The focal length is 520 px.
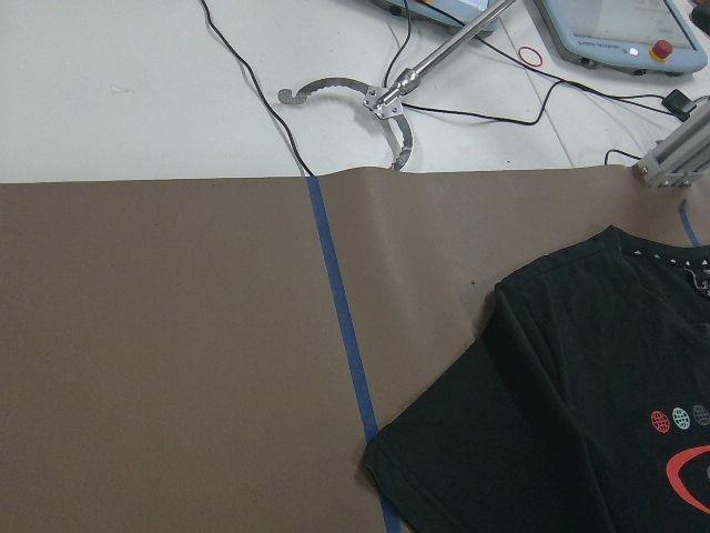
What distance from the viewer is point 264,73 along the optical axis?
0.63m

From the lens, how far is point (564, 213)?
0.51 meters

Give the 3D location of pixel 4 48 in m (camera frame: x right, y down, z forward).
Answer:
(-0.378, -0.238, 0.552)

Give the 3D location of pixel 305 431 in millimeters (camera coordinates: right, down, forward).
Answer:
(-34, 109, 347)

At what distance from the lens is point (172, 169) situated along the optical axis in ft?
1.76

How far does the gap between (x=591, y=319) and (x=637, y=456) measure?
0.12 meters

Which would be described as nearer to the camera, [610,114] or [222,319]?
[222,319]

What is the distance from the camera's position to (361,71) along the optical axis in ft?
2.24

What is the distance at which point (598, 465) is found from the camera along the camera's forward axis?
1.277 ft

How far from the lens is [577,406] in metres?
0.41

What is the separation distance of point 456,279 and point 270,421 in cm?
19.5

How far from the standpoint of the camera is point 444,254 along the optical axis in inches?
17.57

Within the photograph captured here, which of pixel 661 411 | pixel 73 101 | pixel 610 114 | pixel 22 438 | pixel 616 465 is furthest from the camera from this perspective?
pixel 610 114

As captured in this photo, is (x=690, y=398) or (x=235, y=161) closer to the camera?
(x=690, y=398)

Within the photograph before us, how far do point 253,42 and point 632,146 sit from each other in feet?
1.84

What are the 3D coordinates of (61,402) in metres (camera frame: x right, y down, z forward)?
(-0.181, 0.082, 0.317)

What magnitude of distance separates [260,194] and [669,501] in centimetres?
39.9

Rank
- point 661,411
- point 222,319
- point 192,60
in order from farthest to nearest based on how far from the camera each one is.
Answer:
point 192,60
point 661,411
point 222,319

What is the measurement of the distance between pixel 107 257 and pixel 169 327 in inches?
2.72

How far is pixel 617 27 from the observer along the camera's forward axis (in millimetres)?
852

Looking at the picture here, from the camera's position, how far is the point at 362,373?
37.7cm

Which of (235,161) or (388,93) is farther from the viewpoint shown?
(388,93)

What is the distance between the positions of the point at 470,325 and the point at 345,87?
36.4cm
